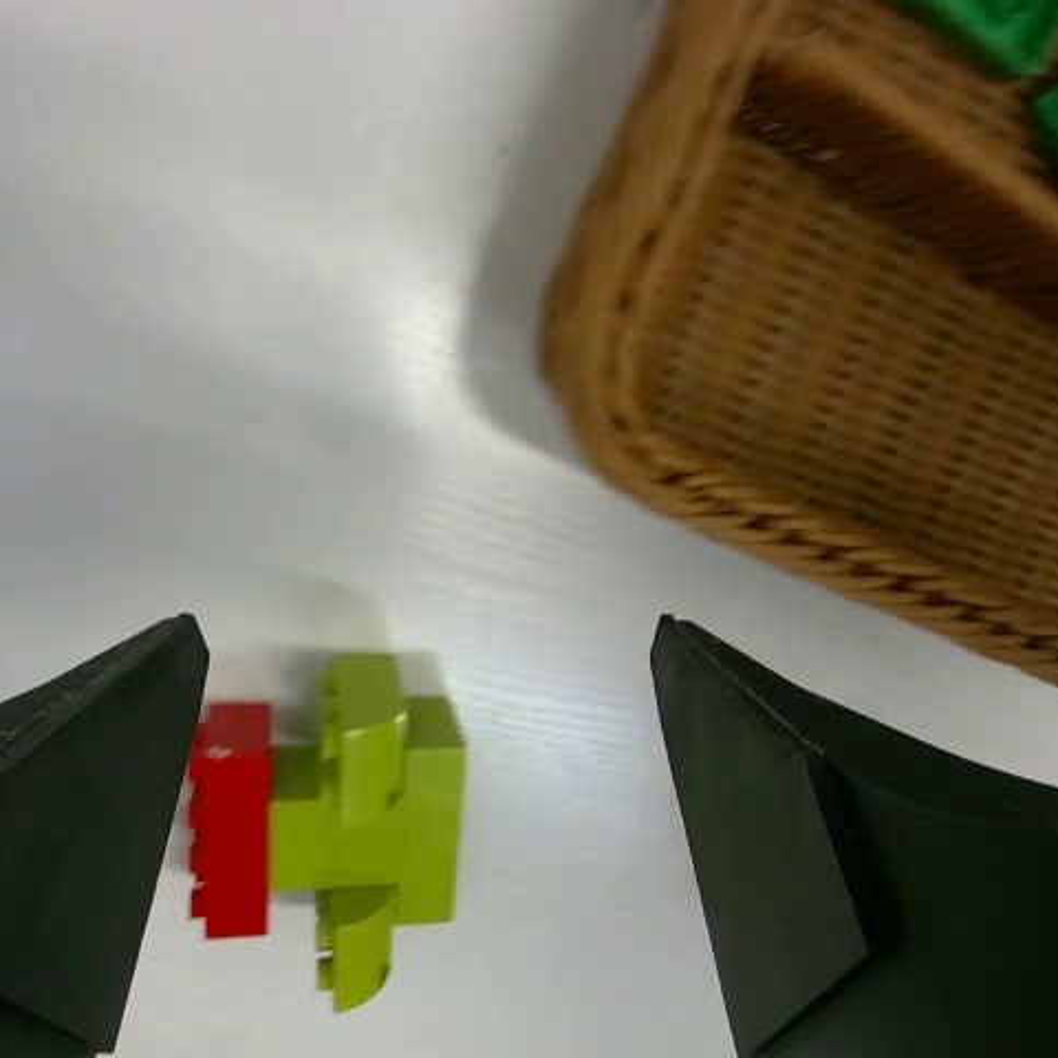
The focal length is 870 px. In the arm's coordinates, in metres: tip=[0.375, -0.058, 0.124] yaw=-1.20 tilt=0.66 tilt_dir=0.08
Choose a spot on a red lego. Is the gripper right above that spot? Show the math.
Red lego: pixel (228, 814)
Where the gripper would land: (356, 502)
Offset right in the picture ≈ -0.043 m
Offset up in the picture ≈ -0.083 m
Picture right, in the arm's axes = (cos(yaw), sin(yaw)) = (cos(-1.20), sin(-1.20)) = (0.362, -0.932)
Picture up, in the arm's axes = (-sin(yaw), cos(yaw)) = (0.932, 0.362)
Move = offset right · picture right + offset up · picture up = -0.043 · (0.362, -0.932) + (-0.083) · (0.932, 0.362) = (-0.093, 0.010) m
New position = tip + move = (0.375, -0.058) + (-0.093, 0.010) = (0.282, -0.048) m
Distance to move = √((-0.093)² + 0.010²) = 0.094 m
Lined up (within 0.02 m)? 0.094 ≥ 0.02, so no
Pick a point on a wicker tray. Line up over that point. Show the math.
Wicker tray: pixel (832, 296)
Where the gripper would land: (356, 502)
Offset right in the picture ≈ 0.145 m
Offset up in the picture ≈ 0.059 m
Picture right, in the arm's axes = (cos(yaw), sin(yaw)) = (cos(-1.20), sin(-1.20)) = (0.362, -0.932)
Picture up, in the arm's axes = (-sin(yaw), cos(yaw)) = (0.932, 0.362)
Move = offset right · picture right + offset up · picture up = 0.145 · (0.362, -0.932) + 0.059 · (0.932, 0.362) = (0.107, -0.114) m
New position = tip + move = (0.375, -0.058) + (0.107, -0.114) = (0.482, -0.172) m
Distance to move = √(0.107² + (-0.114)²) = 0.156 m
Lined up before moving (within 0.02 m)? 0.156 ≥ 0.02, so no
